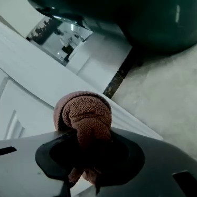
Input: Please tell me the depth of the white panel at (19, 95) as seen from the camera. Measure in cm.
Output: I'd estimate 7.3 cm.
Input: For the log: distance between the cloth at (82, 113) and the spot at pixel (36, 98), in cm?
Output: Somewhere around 6.3 cm.
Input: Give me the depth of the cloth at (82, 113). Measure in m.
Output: Roughly 0.083 m.
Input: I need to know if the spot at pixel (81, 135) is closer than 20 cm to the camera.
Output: yes
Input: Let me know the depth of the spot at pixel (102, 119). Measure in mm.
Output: About 88 mm from the camera.
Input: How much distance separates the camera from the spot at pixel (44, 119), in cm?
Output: About 9.3 cm.
